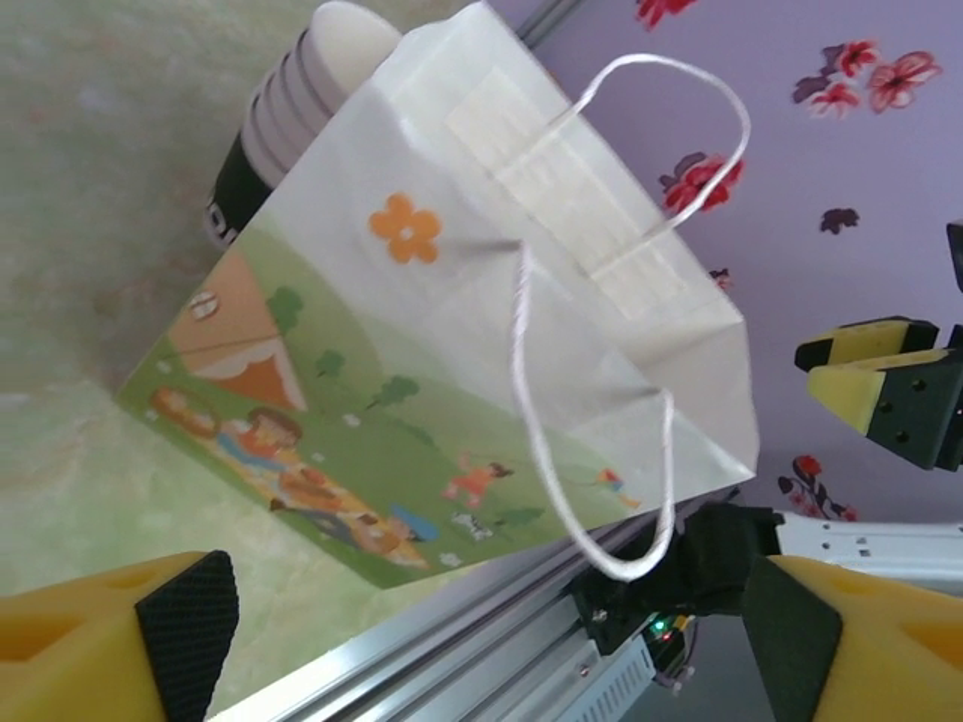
<question>What tool-frame translation puts the tip on the orange flower seen at x=410, y=229 in m? Tell me briefly.</question>
<answer>0.027 metres left, 0.015 metres up and 0.122 metres forward.</answer>
<question>How far is it from the fingertips to the bag seen at x=429, y=352 in m? Tell me briefly.</question>
<answer>Distance is 0.140 metres.</answer>
